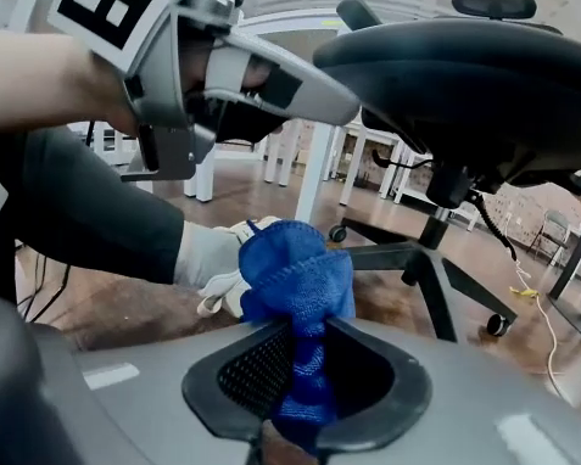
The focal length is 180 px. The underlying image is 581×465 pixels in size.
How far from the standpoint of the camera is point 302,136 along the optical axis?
265.5cm

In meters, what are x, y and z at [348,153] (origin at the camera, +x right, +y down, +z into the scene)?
(0.844, -1.153, 2.463)

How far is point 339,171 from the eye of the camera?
2.611m

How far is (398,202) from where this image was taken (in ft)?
6.325

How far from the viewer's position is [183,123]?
0.077 meters

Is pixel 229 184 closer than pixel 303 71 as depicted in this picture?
No

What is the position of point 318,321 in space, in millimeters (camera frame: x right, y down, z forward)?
(16, 52, 101)

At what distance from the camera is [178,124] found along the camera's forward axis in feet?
0.252

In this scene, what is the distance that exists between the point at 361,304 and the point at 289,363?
36.4 centimetres

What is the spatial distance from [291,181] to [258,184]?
431 millimetres

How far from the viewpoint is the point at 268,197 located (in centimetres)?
105.3

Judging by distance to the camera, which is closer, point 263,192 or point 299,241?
point 299,241

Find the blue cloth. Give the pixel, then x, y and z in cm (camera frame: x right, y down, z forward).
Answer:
(297, 273), at (0.4, 2.3, 10.2)

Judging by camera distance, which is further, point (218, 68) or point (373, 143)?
point (373, 143)

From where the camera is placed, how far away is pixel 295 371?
0.100m

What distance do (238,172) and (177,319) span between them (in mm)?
1495

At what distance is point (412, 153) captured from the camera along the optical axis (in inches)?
62.60

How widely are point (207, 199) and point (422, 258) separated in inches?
32.60
